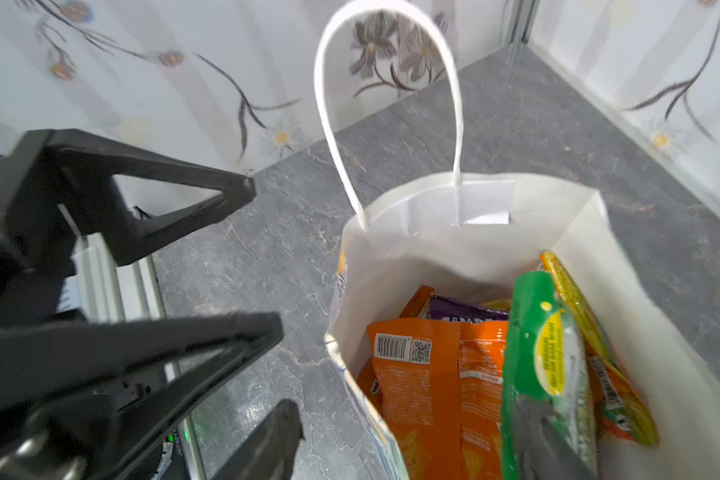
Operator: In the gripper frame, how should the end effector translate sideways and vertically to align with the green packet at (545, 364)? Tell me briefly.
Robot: Go 6.0 cm to the right and 2.2 cm down.
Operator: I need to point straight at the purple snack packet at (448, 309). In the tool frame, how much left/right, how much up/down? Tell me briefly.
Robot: Move 4.4 cm to the right and 11.2 cm down.
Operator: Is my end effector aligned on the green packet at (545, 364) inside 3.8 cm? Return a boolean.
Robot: false
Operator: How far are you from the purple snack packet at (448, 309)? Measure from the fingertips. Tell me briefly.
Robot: That's about 21.6 cm.
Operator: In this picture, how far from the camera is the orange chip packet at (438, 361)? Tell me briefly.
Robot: Close to 25.3 cm.
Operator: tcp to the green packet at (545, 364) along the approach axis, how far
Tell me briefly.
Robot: That'd be 3.8 cm.
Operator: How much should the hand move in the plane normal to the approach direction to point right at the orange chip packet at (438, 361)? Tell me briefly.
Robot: It's 2.9 cm to the right and 11.1 cm down.
